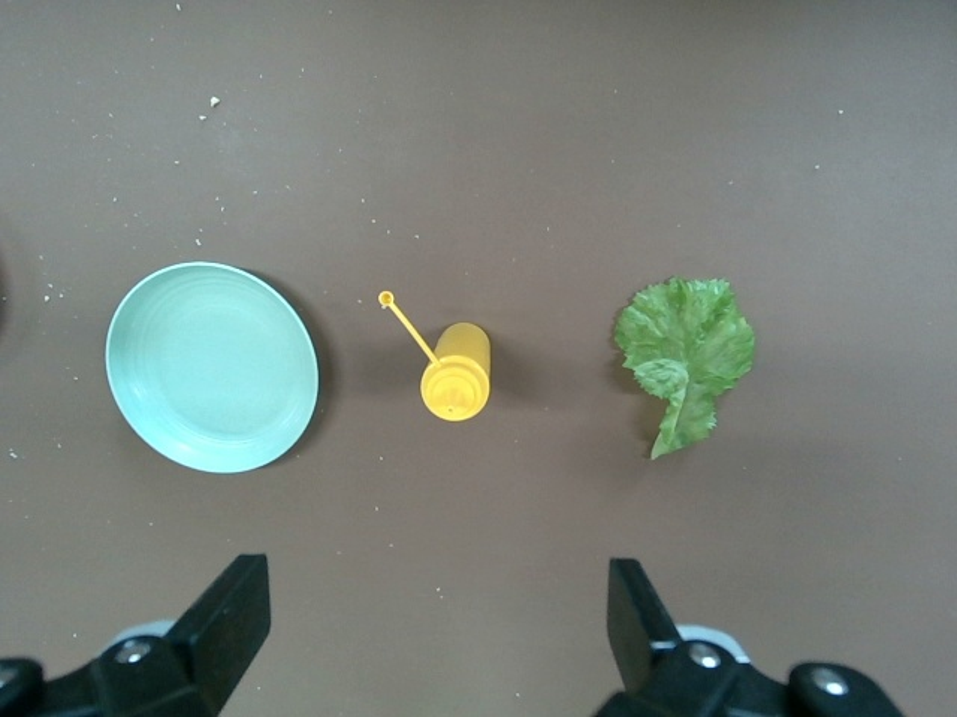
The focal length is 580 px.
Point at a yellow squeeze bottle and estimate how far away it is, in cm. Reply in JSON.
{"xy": [456, 387], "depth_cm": 38.9}
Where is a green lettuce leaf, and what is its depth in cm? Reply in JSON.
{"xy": [682, 335], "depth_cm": 51.8}
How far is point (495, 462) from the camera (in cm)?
56.1
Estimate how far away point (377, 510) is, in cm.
57.8
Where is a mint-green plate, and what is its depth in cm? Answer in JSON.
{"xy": [211, 354], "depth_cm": 54.2}
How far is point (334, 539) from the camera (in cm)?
58.7
